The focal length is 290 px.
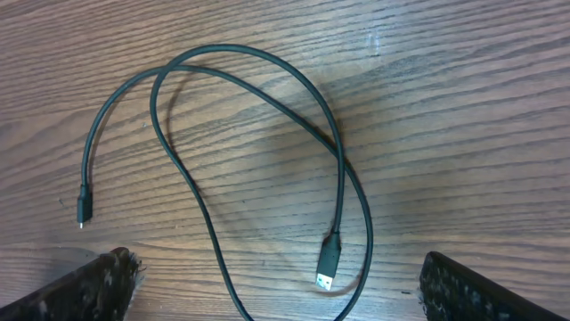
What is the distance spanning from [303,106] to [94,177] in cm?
19.3

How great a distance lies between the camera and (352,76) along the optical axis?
0.613ft

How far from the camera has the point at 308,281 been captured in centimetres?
22.7

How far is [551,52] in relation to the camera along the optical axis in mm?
161

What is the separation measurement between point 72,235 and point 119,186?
81 mm

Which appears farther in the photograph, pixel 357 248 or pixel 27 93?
pixel 27 93

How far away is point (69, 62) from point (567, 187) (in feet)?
1.185

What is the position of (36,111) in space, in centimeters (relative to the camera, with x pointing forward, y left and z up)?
(24.9, 21.4, 4.1)

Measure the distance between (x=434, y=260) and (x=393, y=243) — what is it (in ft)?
0.413

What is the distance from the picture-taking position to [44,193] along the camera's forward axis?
26.8 cm

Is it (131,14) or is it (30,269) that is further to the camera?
(30,269)

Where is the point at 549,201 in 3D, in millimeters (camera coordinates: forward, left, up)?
(177, -165, -27)

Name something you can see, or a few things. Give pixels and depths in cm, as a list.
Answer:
- USB plug (329, 267): 21.3 cm
- small plug (82, 209): 24.9 cm

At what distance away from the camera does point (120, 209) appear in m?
0.252

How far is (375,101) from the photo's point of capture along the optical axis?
18.7 centimetres

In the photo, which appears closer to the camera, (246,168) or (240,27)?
(240,27)

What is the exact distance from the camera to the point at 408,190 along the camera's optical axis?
0.195 meters

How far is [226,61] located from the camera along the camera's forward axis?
203 mm
